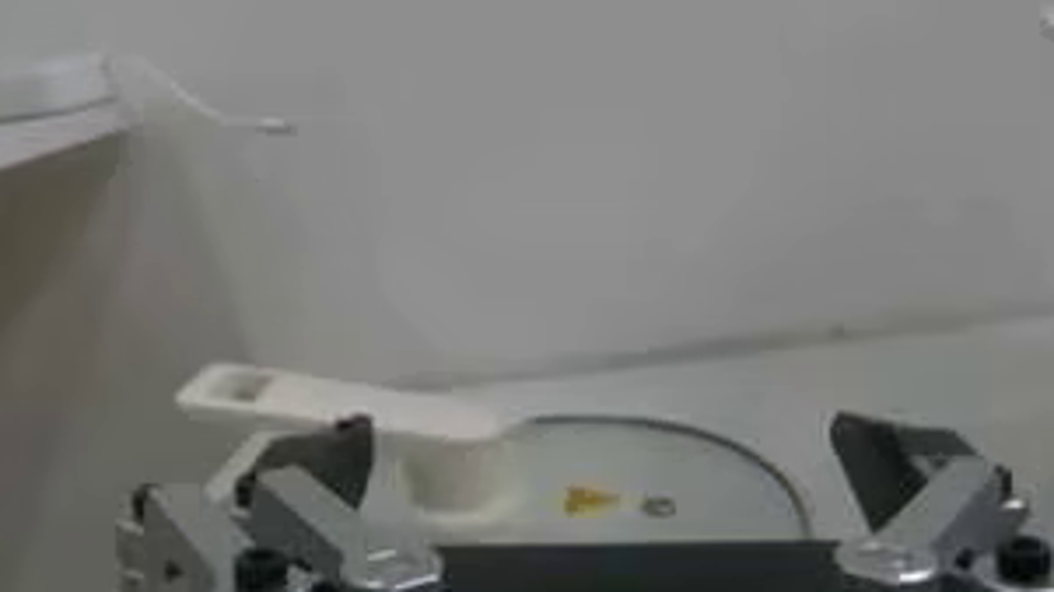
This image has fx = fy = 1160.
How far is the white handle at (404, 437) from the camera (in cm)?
52.1
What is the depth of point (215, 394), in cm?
49.5
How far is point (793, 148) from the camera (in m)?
0.70
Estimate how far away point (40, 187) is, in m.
0.73
